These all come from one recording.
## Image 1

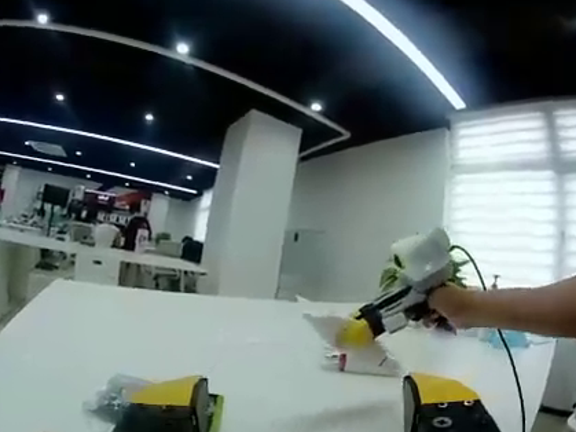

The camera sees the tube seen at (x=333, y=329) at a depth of thirty-six centimetres.
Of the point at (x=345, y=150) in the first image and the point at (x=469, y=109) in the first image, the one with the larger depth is the point at (x=345, y=150) in the first image.
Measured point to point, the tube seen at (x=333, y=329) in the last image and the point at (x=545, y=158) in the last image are two hundred seventy-two centimetres apart.
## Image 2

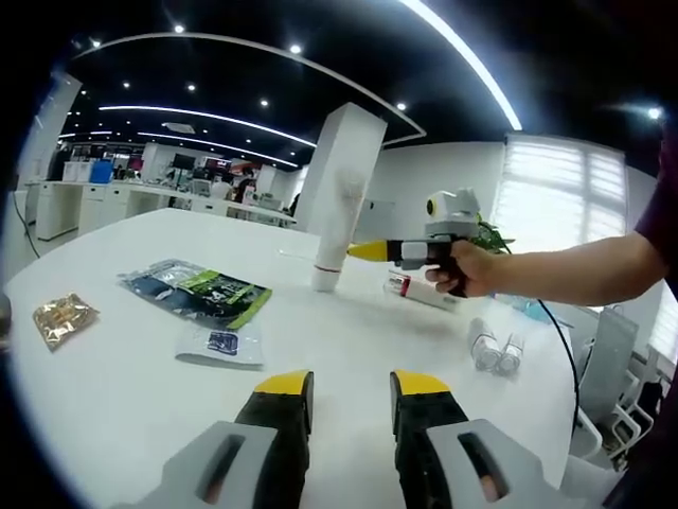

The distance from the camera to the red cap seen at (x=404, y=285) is forty-two centimetres.
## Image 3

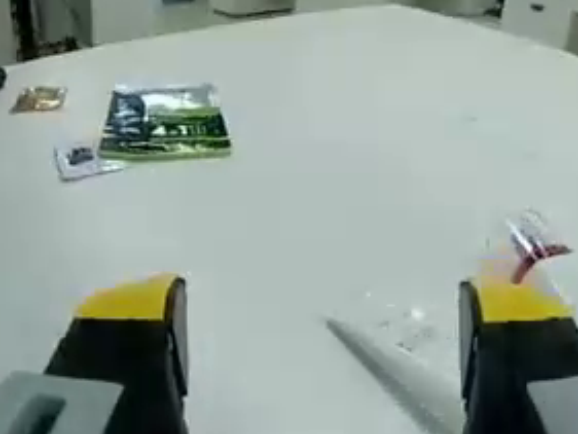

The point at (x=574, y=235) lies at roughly thirty centimetres from the camera.
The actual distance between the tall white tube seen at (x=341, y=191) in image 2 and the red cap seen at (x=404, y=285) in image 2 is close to twenty-two centimetres.
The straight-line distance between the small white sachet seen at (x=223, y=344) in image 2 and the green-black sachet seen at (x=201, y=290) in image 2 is nine centimetres.
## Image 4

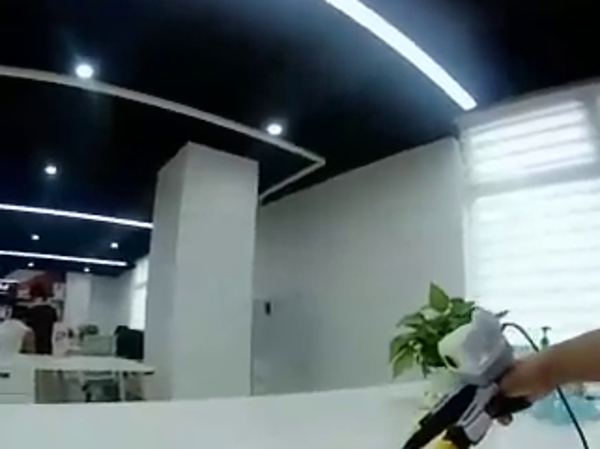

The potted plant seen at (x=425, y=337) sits one hundred fourteen centimetres from the camera.
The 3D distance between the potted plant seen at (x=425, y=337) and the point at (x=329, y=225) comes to two hundred sixty-four centimetres.
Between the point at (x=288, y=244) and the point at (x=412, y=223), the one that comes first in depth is the point at (x=412, y=223).
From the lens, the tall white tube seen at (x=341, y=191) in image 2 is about twenty-eight centimetres away.
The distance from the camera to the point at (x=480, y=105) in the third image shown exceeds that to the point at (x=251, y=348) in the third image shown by twenty-seven centimetres.
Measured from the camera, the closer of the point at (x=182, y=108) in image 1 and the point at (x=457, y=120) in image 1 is the point at (x=457, y=120) in image 1.
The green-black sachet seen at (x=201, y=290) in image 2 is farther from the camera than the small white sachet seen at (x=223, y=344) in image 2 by six centimetres.
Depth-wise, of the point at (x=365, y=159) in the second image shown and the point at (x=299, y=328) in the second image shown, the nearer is the point at (x=299, y=328) in the second image shown.
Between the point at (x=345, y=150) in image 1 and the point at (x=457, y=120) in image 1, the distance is one hundred sixty centimetres.
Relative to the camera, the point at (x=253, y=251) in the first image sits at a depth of three hundred six centimetres.
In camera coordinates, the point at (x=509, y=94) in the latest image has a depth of two hundred seventy-two centimetres.
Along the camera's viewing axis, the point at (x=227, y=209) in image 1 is three hundred four centimetres out.
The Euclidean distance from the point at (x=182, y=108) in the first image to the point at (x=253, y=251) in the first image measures two hundred twenty-one centimetres.
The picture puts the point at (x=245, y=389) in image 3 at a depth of twenty centimetres.
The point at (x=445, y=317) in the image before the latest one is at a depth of twenty-four centimetres.
